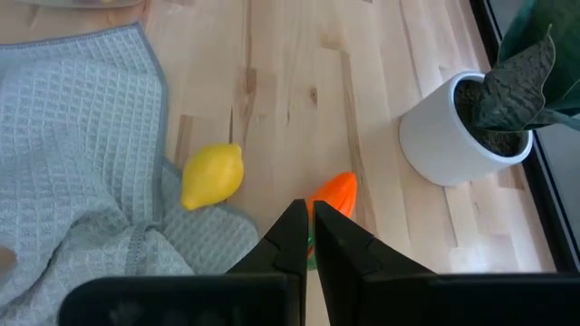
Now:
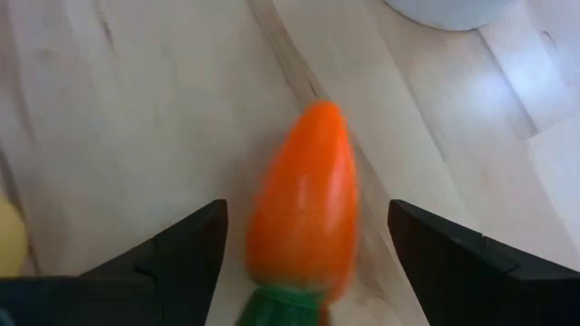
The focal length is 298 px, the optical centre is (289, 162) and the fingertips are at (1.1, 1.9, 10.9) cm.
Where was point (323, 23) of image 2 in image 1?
[376, 153]
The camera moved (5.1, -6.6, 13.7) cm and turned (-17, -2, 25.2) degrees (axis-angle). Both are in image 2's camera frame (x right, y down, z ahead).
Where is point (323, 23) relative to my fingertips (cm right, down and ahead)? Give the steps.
Match in image 1: (376, 153)
Lens distortion: small
With the camera's turn undone = (376, 153) rotated by (17, 2, -25.2) degrees = (361, 20)
Shift in x = 361 - 323 = 38 px
Pixels from centre = 361 - 289 = 72 px
Depth = (focal length * move right - pixels from centre * move ahead) / shift = (298 * 5.1 - 72 * 13.7) / 38 = (1519.8 - 986.4) / 38 = 533.4 / 38 = 14.0 cm
Right of the camera = (x - centre x) * depth / focal length = (323 - 289) * 14.0 / 298 = 1.6 cm
Down from the camera = (y - centre y) * depth / focal length = (23 - 162) * 14.0 / 298 = -6.5 cm
From the fingertips = (right, down, depth) - fingertips = (1.6, -6.5, 14.0) - (1.1, 1.9, 10.9) = (0.5, -8.4, 3.1) cm
Between the fingers? no
